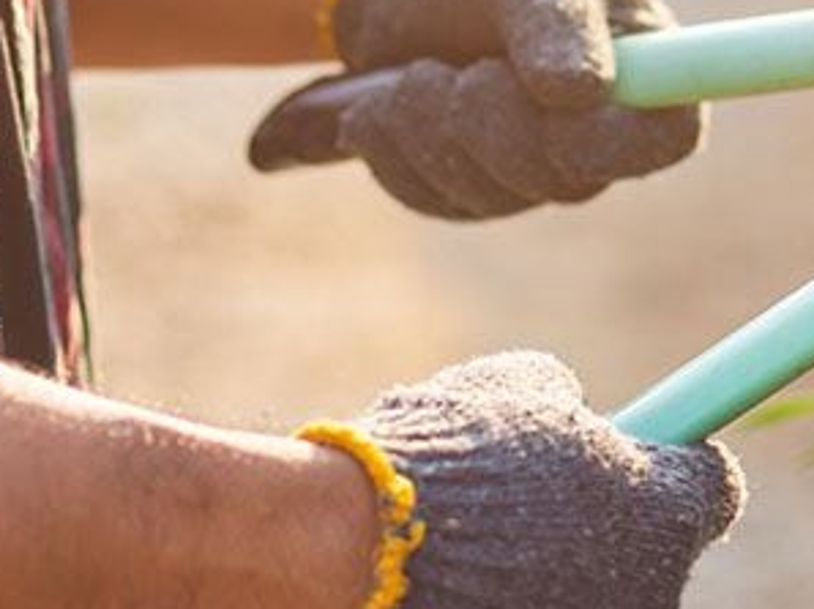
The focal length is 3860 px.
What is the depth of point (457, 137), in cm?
138.5
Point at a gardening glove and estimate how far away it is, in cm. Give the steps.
Position in the image: (534, 503)
Endpoints: (304, 432), (725, 531)
Size in pixels = sqrt((725 - 304)^2 + (531 - 432)^2) = 432 px
True size ≈ 12.2 cm
Depth = focal length * true size / size in pixels = 3860 * 12.2 / 432 = 109.0 cm
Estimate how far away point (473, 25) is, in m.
1.422
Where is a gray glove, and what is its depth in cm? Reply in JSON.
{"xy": [498, 58], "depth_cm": 140.0}
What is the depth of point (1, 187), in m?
1.268
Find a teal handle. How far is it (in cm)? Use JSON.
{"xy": [635, 72], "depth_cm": 134.9}
